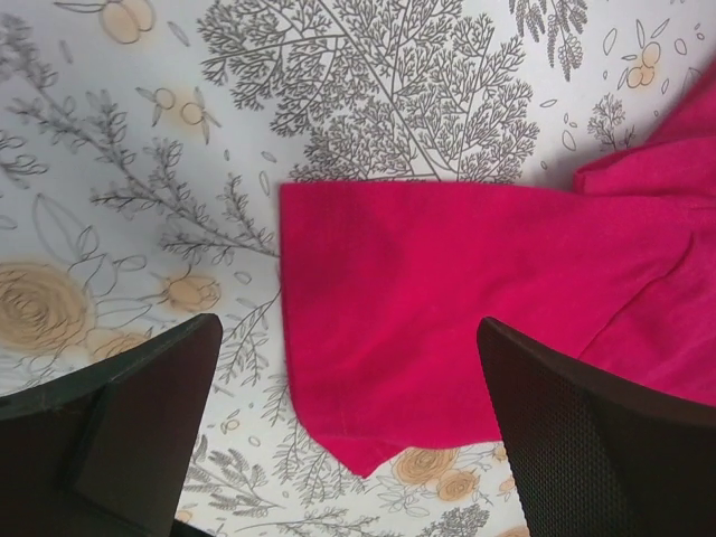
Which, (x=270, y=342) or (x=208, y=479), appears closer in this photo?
(x=270, y=342)

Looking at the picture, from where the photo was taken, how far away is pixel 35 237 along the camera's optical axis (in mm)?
146

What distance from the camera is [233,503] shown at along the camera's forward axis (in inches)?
9.13

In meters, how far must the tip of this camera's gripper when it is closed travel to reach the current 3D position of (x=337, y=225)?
0.04

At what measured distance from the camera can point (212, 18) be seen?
13.2cm

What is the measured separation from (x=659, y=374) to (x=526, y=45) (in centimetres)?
19.4

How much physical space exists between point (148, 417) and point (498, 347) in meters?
0.10

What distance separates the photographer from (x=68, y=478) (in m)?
0.07

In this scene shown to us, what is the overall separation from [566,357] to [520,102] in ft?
0.37

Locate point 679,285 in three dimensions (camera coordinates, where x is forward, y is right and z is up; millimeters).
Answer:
(203, 154, -6)

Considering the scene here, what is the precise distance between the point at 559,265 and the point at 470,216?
5.5cm

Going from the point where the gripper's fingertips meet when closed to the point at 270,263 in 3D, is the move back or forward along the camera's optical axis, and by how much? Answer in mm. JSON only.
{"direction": "forward", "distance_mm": 25}

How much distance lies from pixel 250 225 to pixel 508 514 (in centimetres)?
28.8

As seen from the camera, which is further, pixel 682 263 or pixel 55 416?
pixel 682 263

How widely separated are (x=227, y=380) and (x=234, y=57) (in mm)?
130

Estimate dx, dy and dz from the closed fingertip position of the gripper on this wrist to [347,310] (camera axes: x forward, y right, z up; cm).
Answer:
(4.1, 0.1, 0.2)

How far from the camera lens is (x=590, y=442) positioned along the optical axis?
0.08 metres

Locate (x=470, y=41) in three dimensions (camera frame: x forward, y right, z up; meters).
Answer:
(0.155, 0.043, 0.082)

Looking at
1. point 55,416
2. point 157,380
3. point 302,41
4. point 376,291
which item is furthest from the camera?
point 376,291

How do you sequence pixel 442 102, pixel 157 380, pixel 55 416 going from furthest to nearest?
pixel 442 102, pixel 157 380, pixel 55 416

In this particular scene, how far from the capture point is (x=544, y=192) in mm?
184

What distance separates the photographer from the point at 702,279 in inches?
7.89

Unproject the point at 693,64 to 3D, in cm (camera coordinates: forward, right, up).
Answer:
(18.4, 14.6, 8.8)

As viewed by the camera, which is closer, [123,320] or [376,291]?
[123,320]

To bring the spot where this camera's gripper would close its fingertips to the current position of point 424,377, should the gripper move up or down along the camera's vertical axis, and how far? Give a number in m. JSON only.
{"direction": "down", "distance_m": 0.033}

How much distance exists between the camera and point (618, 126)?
0.19 m

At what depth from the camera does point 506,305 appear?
0.21 meters
